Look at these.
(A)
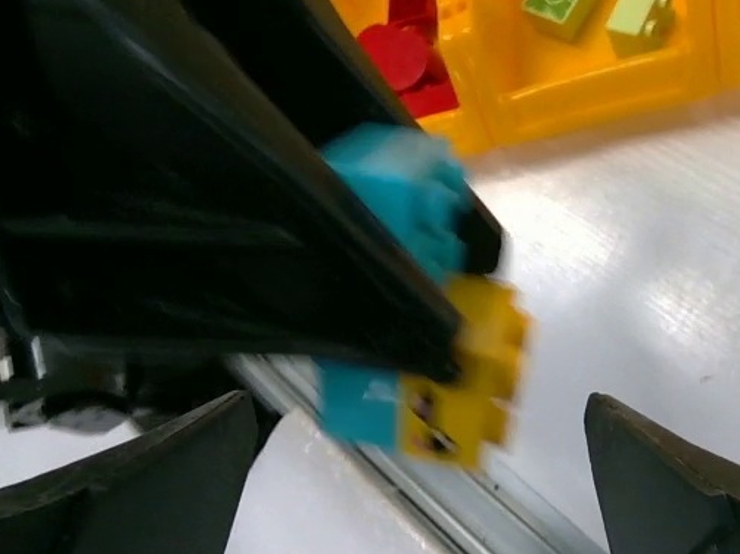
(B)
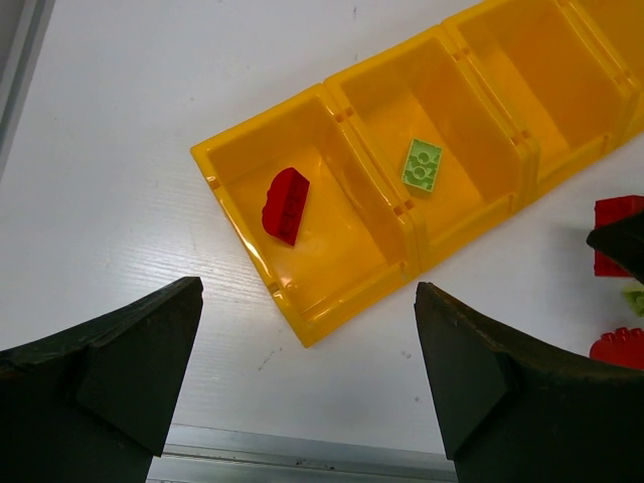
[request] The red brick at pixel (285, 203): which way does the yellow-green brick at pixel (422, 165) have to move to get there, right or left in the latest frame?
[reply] left
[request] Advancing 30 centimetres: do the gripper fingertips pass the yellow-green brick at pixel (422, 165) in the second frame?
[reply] yes
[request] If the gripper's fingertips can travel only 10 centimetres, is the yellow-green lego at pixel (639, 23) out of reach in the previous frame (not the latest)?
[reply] yes
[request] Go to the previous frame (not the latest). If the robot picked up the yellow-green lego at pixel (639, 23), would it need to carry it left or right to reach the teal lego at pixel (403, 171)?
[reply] left
